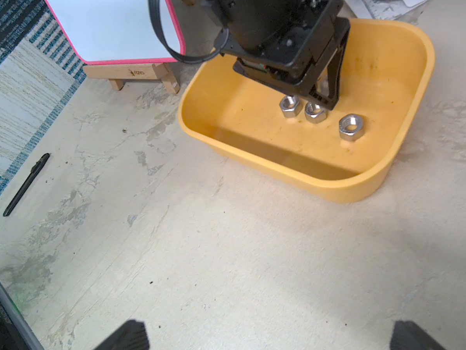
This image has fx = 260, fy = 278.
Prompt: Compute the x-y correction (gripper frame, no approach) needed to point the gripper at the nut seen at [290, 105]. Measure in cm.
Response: right: 2.3 cm, up: 2.8 cm

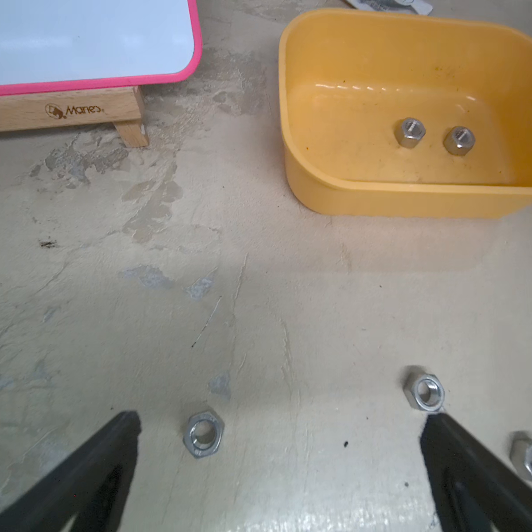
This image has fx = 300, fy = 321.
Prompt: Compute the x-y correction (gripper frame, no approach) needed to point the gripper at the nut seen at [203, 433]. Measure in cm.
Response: left: 5.7 cm, down: 10.0 cm

